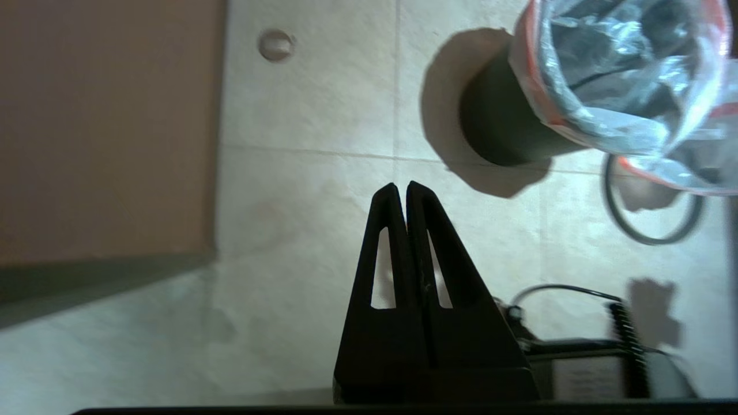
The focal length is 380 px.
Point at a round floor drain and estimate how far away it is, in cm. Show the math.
Pixel: (275, 41)
Edges: (259, 46), (294, 46)
Size in the image = 294 - 259 = 35 px
Actual size ≈ 6.1 cm
Depth = focal length · actual size / size in the image = 380 · 6.1 / 35 = 66.2 cm
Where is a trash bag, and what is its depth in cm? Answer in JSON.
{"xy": [621, 64], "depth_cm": 55.9}
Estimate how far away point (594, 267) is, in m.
0.76
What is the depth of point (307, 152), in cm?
66.2
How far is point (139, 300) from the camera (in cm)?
58.9
